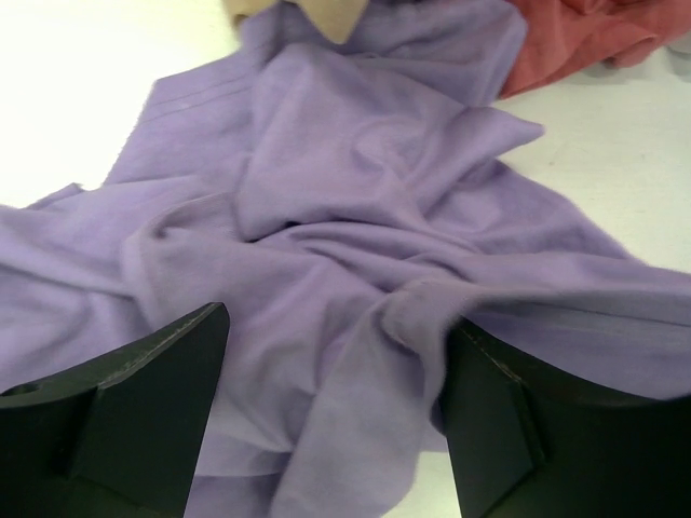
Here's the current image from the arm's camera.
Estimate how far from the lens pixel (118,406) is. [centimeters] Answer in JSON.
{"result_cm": 8.0}
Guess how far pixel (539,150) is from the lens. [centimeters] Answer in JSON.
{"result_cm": 26.8}
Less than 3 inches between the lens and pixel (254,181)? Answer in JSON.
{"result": false}
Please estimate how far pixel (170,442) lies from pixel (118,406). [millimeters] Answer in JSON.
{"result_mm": 31}
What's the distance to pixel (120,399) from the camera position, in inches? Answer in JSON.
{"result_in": 3.2}
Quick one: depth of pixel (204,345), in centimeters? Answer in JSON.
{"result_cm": 12.8}
